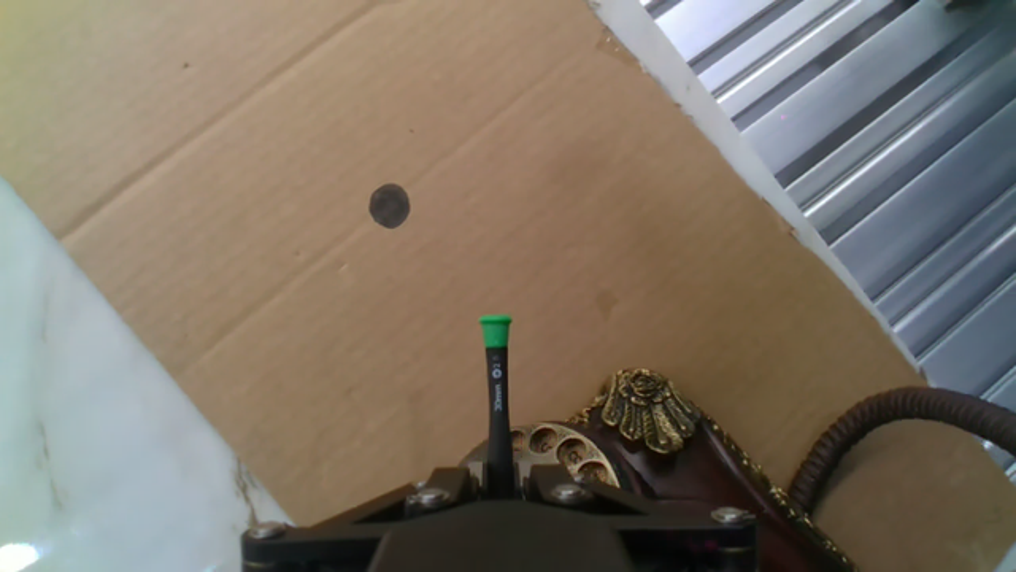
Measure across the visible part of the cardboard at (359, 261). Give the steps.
True size ≈ 38.5 cm
Endpoints: (78, 261), (823, 261)
Size in pixels = 823 − 78 = 745 px
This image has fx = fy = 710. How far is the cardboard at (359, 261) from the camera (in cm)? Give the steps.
Distance from the camera = focal length × true size / size in pixels = 710 × 38.5 / 745 = 36.7 cm
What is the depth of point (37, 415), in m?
0.35
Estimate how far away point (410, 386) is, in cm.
36.0
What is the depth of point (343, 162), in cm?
37.1
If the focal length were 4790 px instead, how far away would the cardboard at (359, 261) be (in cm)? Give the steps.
Distance from the camera = focal length × true size / size in pixels = 4790 × 38.5 / 745 = 247.5 cm
